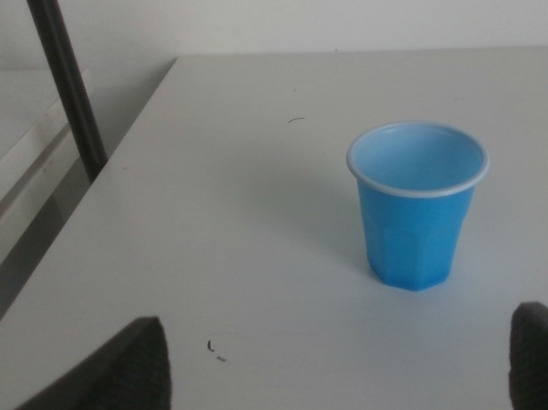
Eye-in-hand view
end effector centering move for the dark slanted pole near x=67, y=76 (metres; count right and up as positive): (-0.20, +0.01)
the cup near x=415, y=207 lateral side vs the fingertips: right
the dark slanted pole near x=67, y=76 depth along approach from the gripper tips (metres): 0.33
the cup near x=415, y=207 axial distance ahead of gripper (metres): 0.16
